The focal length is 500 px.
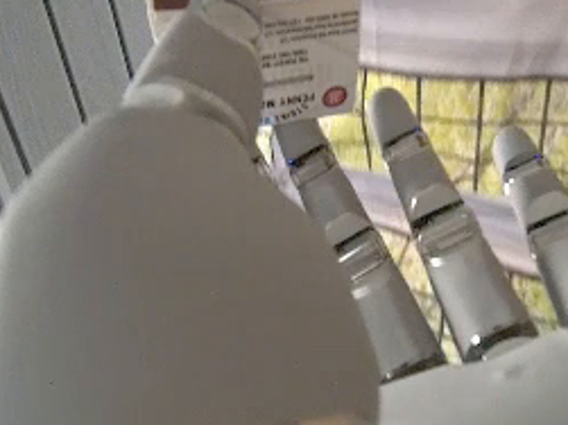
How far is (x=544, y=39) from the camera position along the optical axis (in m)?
0.50

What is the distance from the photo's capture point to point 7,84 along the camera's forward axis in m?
1.32

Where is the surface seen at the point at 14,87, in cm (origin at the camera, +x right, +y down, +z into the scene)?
(-63.8, -27.3, 133.1)

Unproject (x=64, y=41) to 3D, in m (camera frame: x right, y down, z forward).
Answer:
(-0.556, -0.402, 1.421)

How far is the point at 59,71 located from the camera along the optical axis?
142.1cm

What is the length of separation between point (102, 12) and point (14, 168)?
47.0cm

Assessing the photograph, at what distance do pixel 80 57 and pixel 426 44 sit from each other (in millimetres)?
1163

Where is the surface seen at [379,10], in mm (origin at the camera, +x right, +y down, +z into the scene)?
(112, -210, 578)

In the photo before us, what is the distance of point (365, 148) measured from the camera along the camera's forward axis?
66.9 centimetres

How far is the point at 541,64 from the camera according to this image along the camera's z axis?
51.6 centimetres

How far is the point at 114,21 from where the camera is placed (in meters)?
1.53

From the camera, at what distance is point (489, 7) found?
1.654 feet

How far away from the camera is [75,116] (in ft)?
4.82

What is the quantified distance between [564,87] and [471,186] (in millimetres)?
154

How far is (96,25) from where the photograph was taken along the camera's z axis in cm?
148.8
